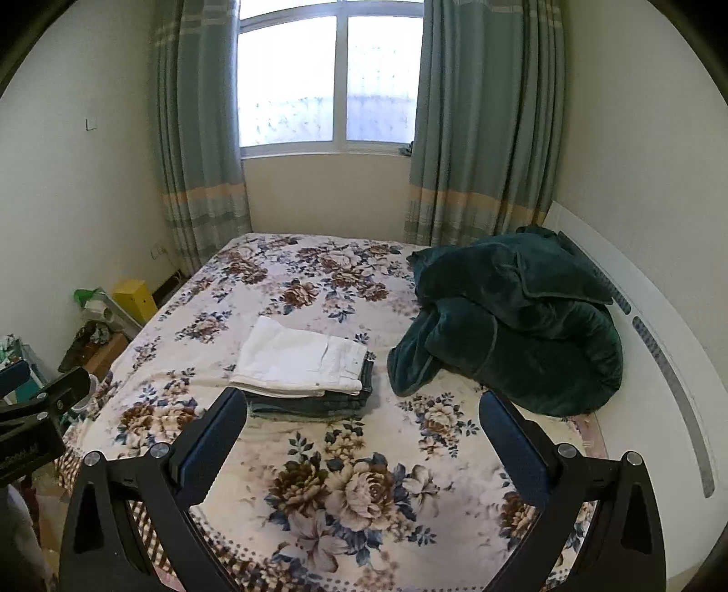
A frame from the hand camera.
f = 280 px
Weighing the surface at 413,320 against the surface at 467,169 for camera distance, the nearer is the surface at 413,320.
Weighing the surface at 220,336 against the surface at 374,201 for camera distance, the nearer is the surface at 220,336.
Weighing the surface at 530,175 against the surface at 261,105 for camera distance, the nearer is the surface at 530,175.
The estimated depth of the surface at 246,264 from the camera is 131 cm.
The actual distance between the surface at 530,175 and the surface at 220,336 is close to 171 cm.
The real-world distance between the surface at 246,264 and the surface at 413,320 is approximately 87 cm.
